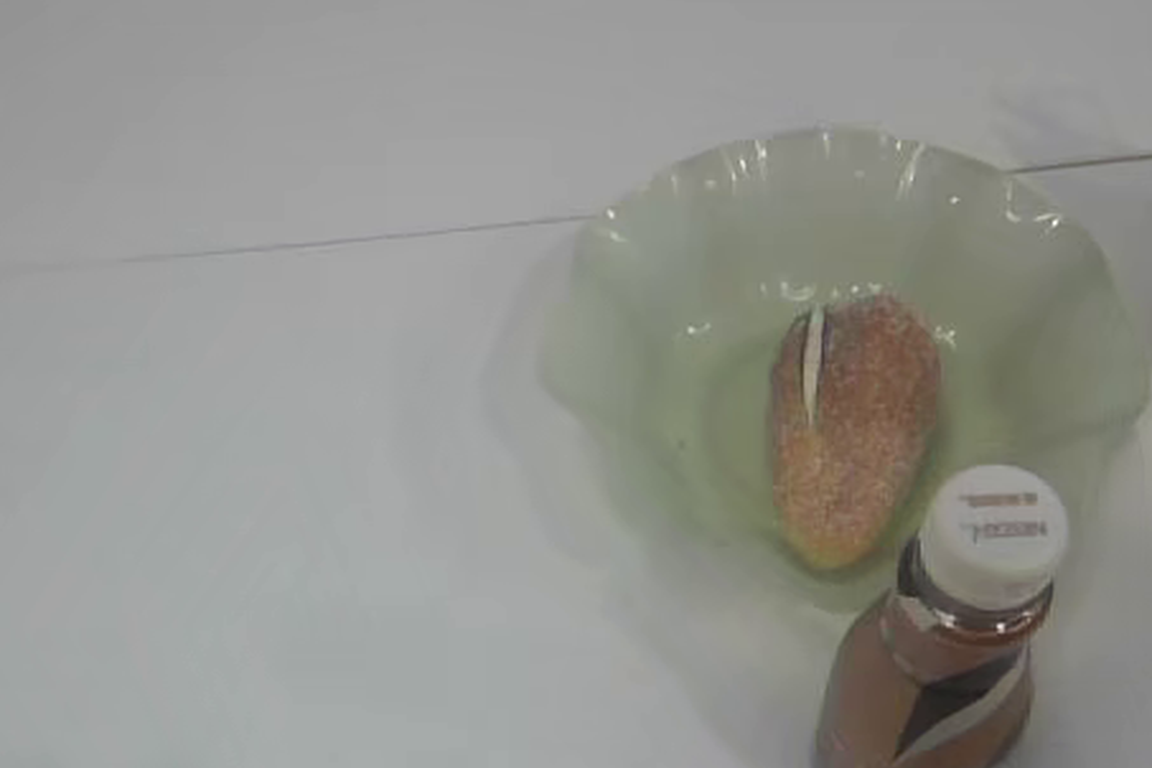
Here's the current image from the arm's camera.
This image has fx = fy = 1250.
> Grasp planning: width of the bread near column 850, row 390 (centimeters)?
5.5 centimeters
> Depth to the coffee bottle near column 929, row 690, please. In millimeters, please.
327 millimeters
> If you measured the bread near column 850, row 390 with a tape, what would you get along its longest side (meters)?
0.098 meters
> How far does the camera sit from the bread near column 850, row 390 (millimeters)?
437 millimeters
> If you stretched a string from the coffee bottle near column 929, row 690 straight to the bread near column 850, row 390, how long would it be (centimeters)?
14.3 centimeters
